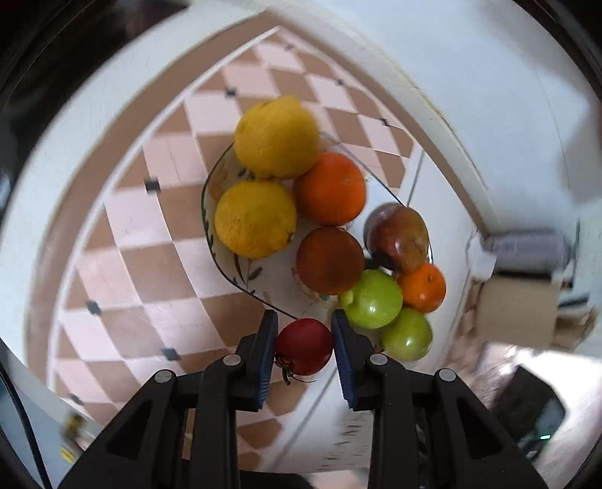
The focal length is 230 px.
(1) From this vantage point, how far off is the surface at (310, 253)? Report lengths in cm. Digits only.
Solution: 17.6
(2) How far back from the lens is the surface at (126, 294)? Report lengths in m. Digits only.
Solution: 0.141
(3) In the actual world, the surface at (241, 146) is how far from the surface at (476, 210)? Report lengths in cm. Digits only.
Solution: 51.1
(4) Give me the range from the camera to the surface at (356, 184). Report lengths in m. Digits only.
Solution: 0.168
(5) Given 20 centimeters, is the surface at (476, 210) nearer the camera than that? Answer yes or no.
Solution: no
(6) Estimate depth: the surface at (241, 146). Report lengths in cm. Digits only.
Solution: 13.3
